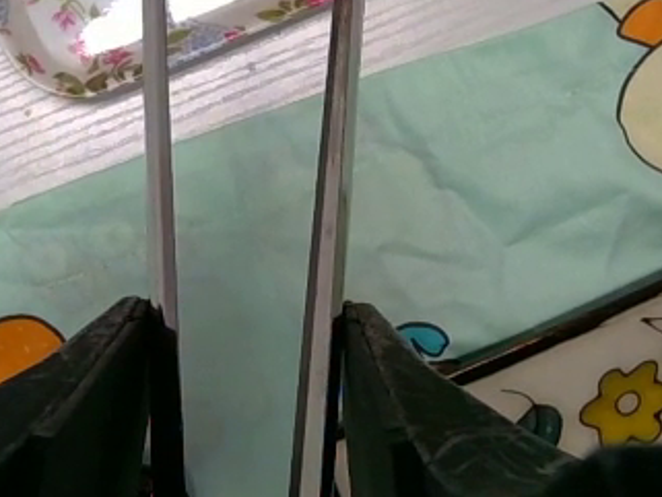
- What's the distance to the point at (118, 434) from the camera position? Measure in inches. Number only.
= 4.3
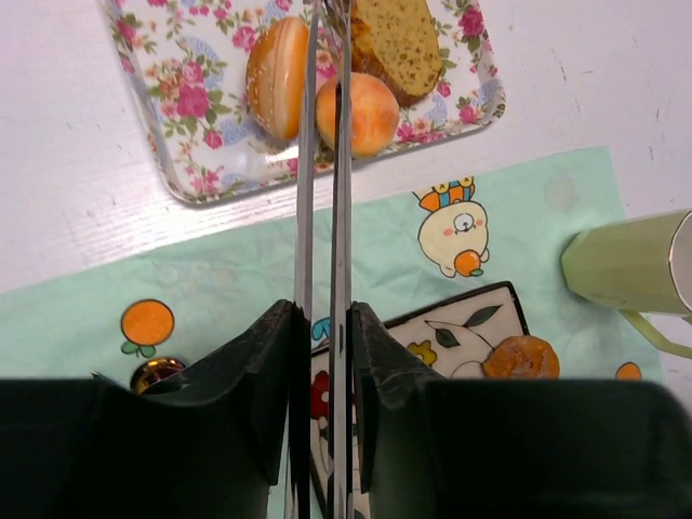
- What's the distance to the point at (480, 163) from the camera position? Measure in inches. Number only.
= 15.0
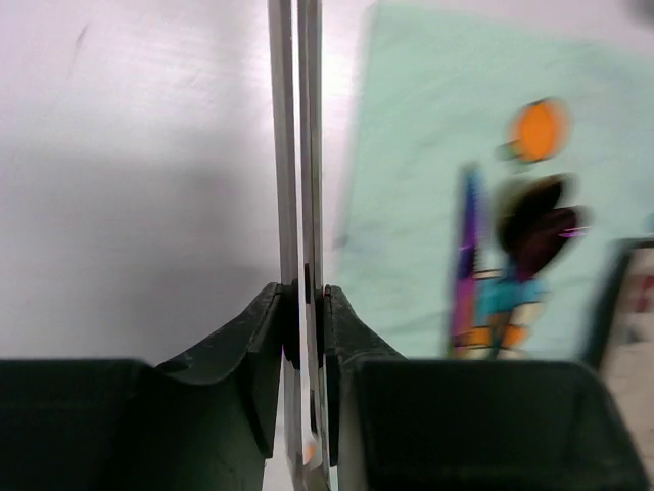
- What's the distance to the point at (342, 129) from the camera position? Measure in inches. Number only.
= 7.3
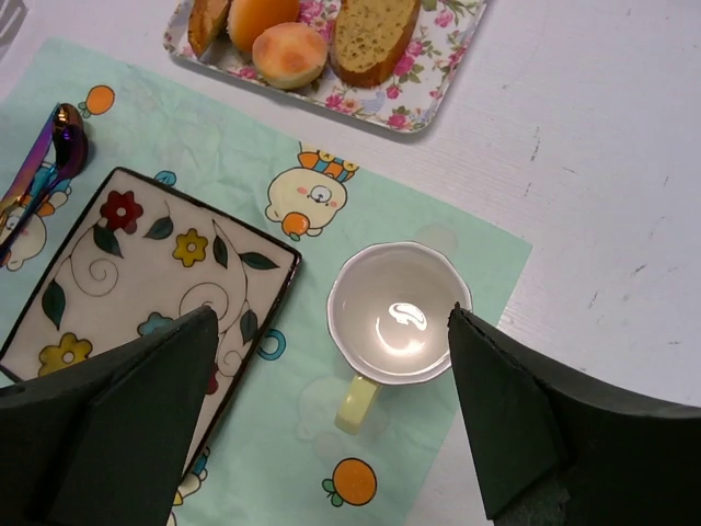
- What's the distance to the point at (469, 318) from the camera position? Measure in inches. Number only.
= 5.2
